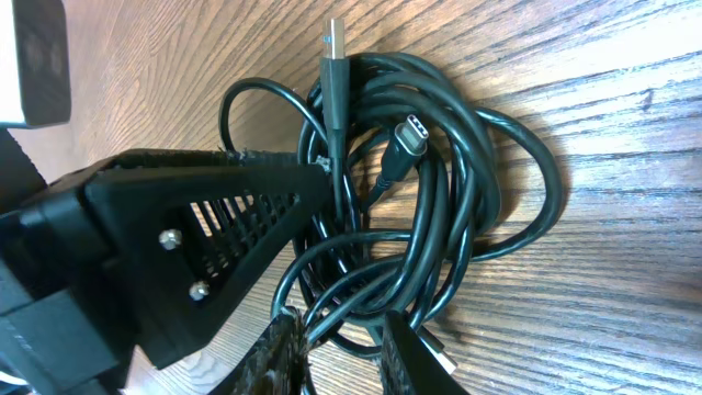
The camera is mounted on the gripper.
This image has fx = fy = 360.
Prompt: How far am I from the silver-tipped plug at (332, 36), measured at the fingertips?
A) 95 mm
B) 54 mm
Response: A

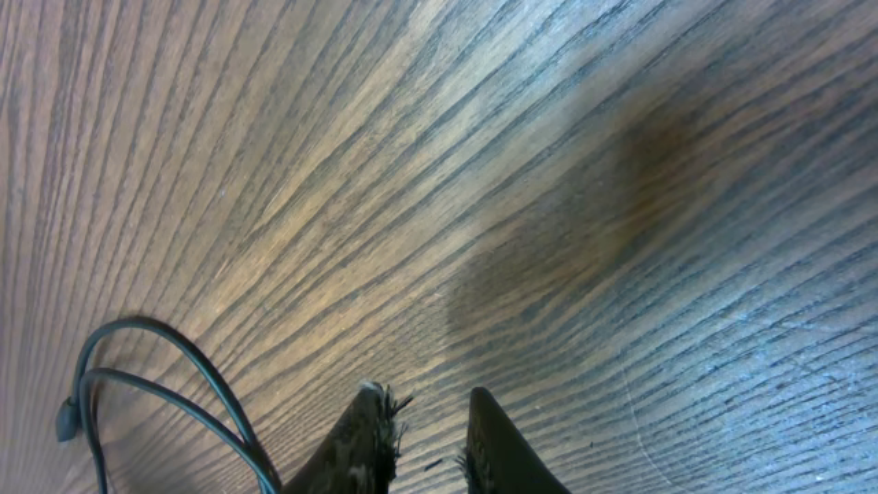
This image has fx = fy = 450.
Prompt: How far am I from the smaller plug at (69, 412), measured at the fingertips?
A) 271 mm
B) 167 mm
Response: A

